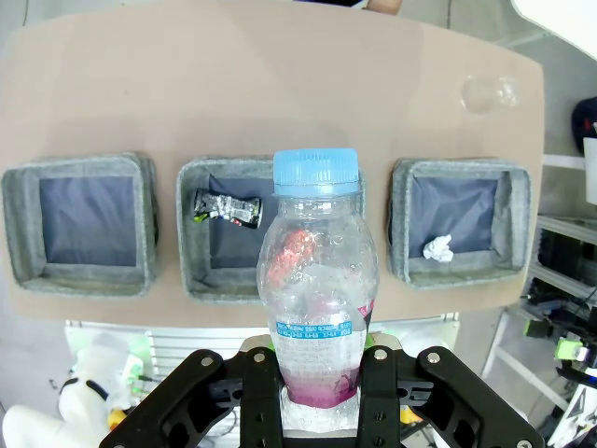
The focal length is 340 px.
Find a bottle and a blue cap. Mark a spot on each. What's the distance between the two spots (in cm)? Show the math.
Bottle: pixel (318, 271), depth ≈ 9.9 cm
Blue cap: pixel (322, 172), depth ≈ 10.3 cm
Offset across the image ≈ 3.0 cm
Depth offset = 10.3 - 9.9 = 0.4 cm
Distance = √(offset across the image² + depth offset²) = √(3.0² + 0.4²) = 3.0 cm
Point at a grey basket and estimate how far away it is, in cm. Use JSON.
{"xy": [500, 260], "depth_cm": 65.0}
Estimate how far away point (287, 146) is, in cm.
55.8
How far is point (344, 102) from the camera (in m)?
0.556
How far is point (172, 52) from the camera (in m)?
0.488
